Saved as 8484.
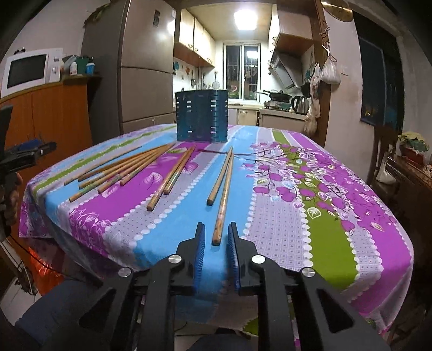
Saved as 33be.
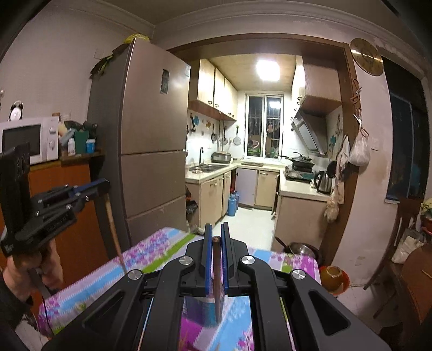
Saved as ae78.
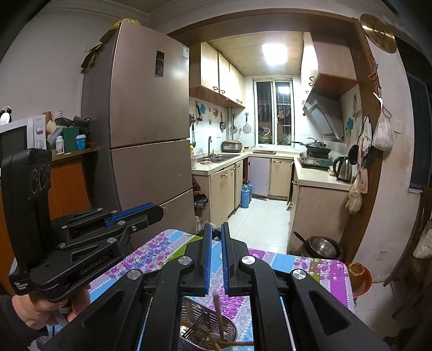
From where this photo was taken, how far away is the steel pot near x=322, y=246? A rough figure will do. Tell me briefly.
Somewhere near 113 centimetres.
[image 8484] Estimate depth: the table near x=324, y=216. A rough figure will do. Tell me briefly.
15 centimetres.
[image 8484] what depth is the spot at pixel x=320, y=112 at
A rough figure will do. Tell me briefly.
111 centimetres or so.
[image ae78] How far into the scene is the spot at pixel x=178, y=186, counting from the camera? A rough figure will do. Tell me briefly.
104 centimetres, roughly.
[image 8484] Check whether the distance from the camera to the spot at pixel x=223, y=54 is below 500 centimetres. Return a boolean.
True
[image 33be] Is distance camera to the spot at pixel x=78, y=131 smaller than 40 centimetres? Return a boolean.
False
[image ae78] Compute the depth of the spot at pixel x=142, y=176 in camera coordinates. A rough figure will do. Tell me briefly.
Maybe 78 centimetres.
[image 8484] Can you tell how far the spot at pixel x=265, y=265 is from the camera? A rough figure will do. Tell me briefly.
Roughly 7 centimetres.
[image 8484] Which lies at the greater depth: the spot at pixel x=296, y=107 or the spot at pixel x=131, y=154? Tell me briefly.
The spot at pixel x=296, y=107.
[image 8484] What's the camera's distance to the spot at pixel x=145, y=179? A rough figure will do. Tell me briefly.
Close to 23 centimetres.
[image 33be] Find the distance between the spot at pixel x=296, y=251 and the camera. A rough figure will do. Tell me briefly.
Depth: 132 centimetres.
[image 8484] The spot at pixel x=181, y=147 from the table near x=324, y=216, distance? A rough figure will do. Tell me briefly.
Somewhere around 32 centimetres.
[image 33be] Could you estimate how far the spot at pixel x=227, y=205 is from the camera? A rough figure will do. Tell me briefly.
About 271 centimetres.
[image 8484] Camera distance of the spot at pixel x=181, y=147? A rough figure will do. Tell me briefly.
Looks like 38 centimetres.
